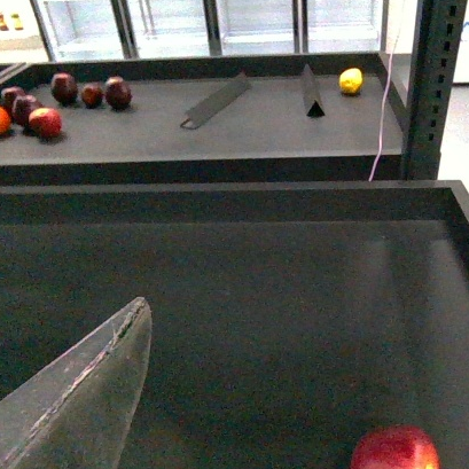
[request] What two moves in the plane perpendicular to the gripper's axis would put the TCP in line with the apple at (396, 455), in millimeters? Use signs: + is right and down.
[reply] 77, 321
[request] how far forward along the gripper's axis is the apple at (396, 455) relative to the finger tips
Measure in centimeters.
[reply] 16.9
